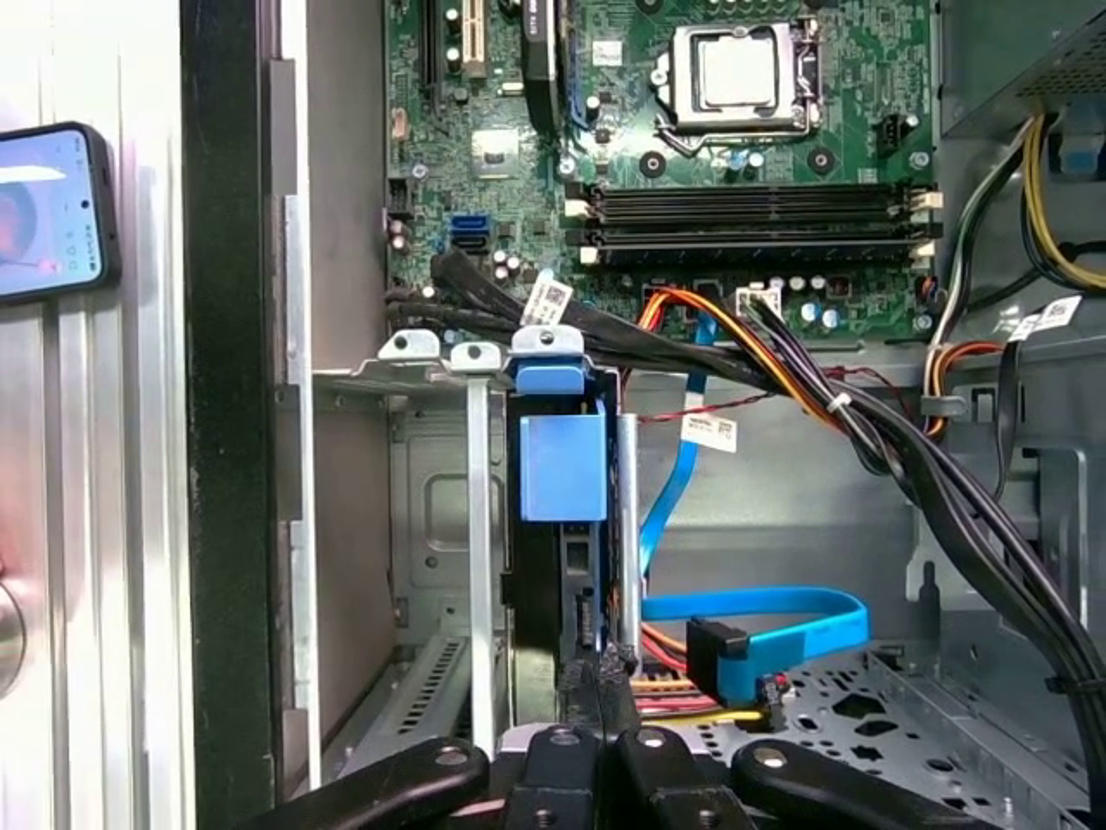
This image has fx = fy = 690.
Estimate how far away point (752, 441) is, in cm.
32.3
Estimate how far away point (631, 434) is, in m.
0.178
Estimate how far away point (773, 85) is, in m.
0.298
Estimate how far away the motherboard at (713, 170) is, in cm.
30.6
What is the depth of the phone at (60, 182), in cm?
32.4
